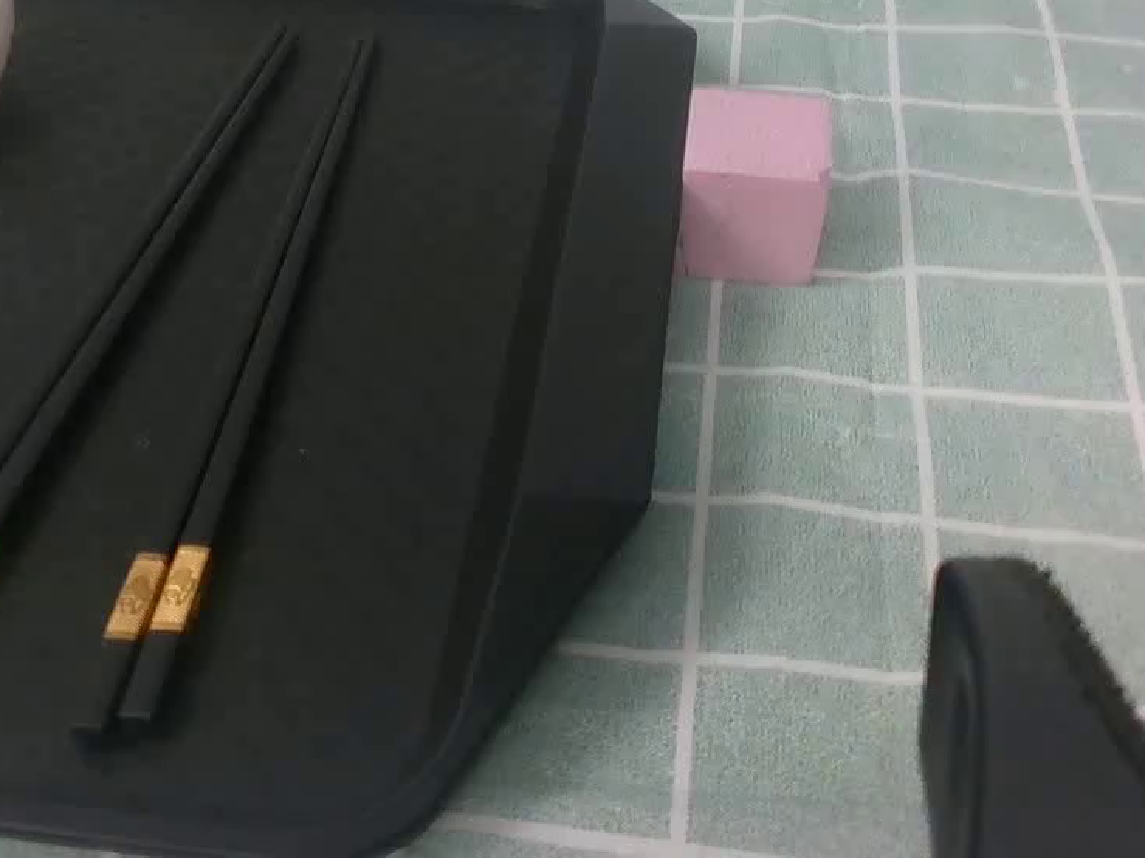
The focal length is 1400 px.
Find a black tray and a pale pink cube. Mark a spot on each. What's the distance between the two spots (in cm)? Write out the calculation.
Black tray: at (450, 465), depth ≈ 30.7 cm
Pale pink cube: at (759, 132), depth ≈ 34.2 cm
Gap in the image plane ≈ 10.7 cm
Depth gap = 34.2 - 30.7 = 3.5 cm
Distance = sqrt(gap in the image plane^2 + depth gap^2) = sqrt(10.7^2 + 3.5^2) = 11.3 cm
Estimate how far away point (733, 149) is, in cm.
33.7
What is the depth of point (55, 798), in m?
0.253
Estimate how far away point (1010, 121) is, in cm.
40.0
